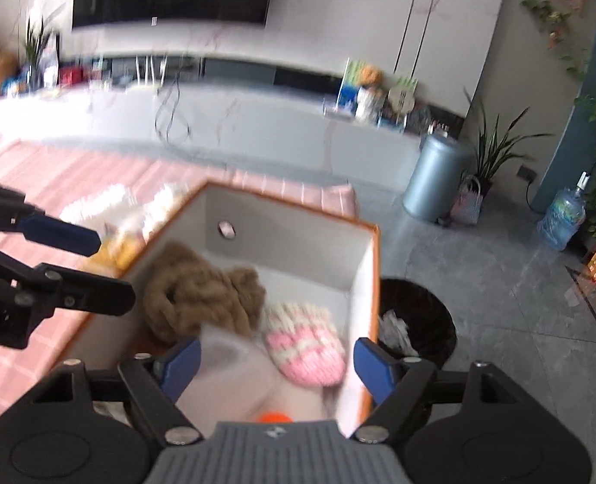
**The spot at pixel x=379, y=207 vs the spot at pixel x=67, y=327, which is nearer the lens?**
the spot at pixel x=67, y=327

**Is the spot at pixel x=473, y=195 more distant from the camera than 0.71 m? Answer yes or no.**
yes

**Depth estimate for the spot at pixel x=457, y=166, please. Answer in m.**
~1.31 m

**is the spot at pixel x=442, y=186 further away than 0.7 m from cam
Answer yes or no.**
yes

